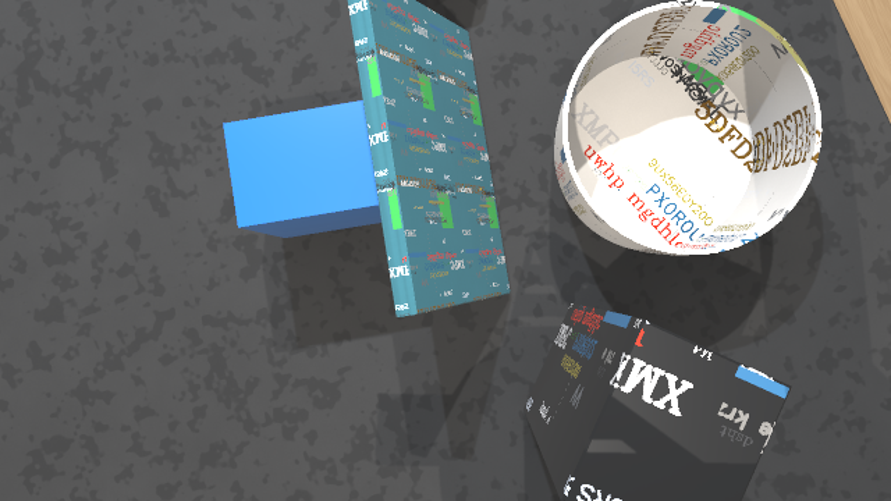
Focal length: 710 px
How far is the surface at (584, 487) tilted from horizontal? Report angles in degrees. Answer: 0 deg
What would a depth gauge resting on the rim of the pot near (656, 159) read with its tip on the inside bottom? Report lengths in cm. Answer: 5.8 centimeters
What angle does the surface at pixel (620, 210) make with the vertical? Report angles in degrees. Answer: 90 deg
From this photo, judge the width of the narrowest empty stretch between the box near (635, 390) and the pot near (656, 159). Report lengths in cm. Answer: 3.3 centimeters
